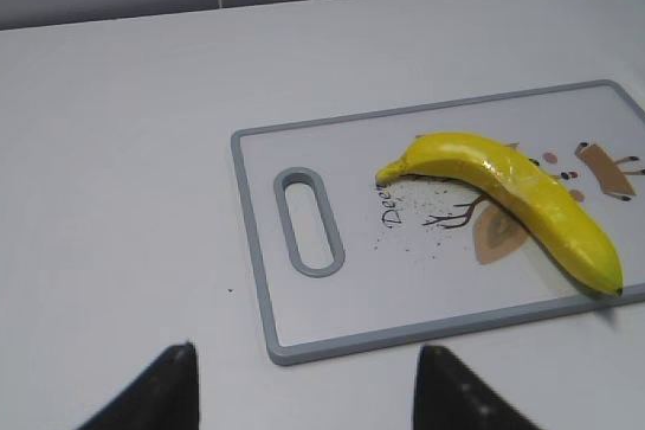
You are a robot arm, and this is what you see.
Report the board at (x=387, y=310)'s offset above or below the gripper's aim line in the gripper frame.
Down: 11.2 centimeters.
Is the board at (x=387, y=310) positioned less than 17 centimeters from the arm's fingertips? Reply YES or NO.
NO.
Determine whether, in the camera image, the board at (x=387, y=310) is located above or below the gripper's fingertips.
Above.
